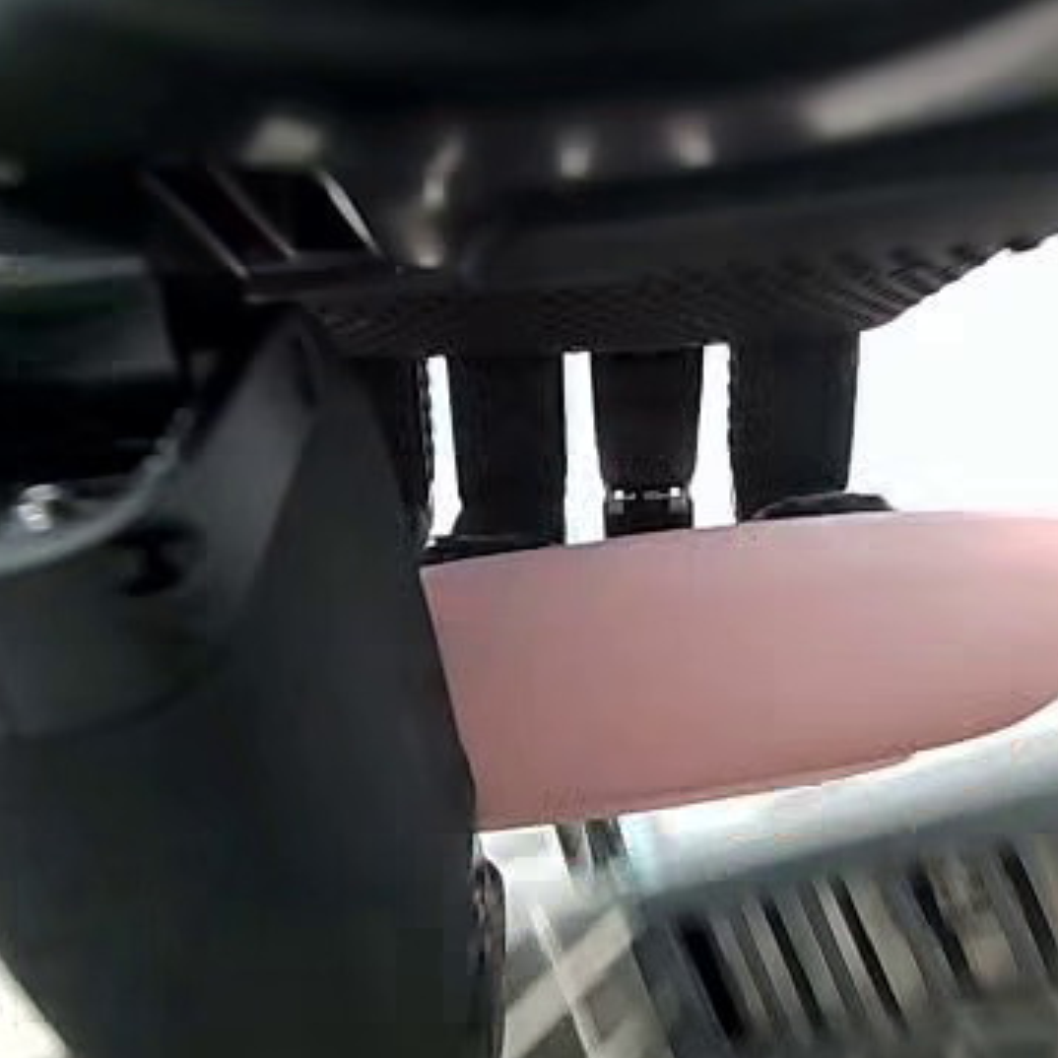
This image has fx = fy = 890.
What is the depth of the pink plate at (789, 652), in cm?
9.0
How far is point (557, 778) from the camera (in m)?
0.083
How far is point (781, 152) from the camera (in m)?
0.050
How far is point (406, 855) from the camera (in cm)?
6.3
